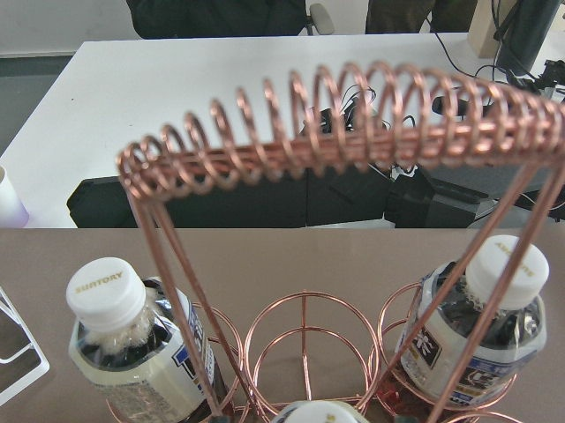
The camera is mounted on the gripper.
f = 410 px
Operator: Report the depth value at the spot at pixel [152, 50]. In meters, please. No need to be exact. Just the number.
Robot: 0.99
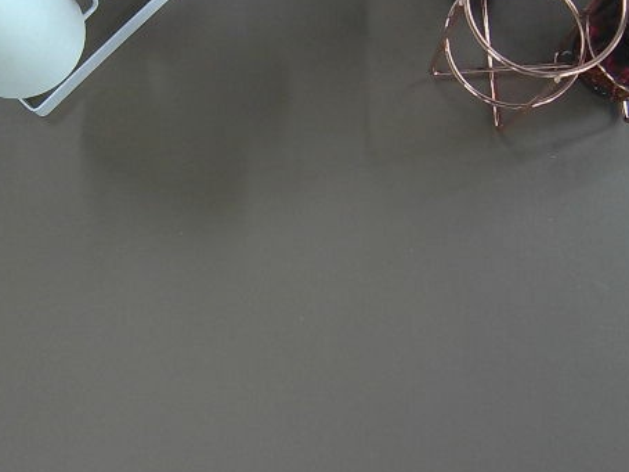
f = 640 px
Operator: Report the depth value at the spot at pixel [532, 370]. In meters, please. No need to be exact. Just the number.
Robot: 0.43
